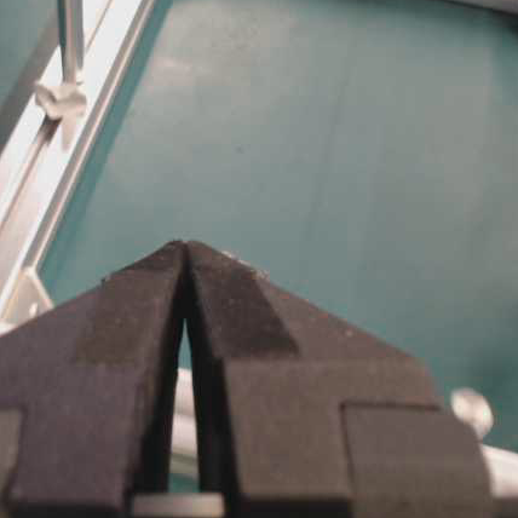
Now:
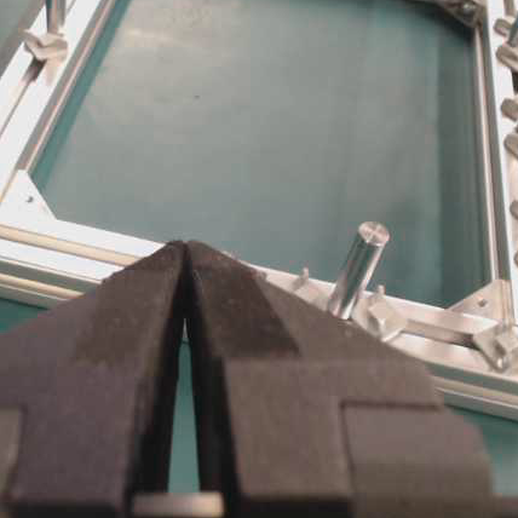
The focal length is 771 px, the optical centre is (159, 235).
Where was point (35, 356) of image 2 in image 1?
on the gripper
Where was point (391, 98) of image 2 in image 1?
[476, 146]
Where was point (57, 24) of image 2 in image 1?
[74, 71]
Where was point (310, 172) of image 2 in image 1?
[377, 252]
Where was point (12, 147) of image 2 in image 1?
[18, 236]
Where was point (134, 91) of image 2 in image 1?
[167, 143]
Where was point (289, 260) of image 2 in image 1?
hidden
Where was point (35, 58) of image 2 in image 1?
[48, 117]
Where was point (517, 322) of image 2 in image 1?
out of view
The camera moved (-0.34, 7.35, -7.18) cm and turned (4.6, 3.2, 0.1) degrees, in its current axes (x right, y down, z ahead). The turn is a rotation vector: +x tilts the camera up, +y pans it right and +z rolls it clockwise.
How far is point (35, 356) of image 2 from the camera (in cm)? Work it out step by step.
In image 1: it moves with the camera, so can't triangulate
Depth ≈ 8.6 cm
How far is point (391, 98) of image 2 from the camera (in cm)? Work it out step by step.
In image 1: (476, 146)
Lens distortion: small
Corrected for the turn = (476, 146) rotated by (-4.6, -3.2, -0.1) degrees = (425, 209)
Shift in y = 209 - 98 = 111 px
Pixels from centre = 209 - 235 = -26 px
Depth = (focal length * move down - pixels from centre * move ahead) / shift = (771 * 7.35 - (-26) * (-7.18)) / 111 = (5666.85 - 186.68) / 111 = 5480.17 / 111 = 49.4 cm
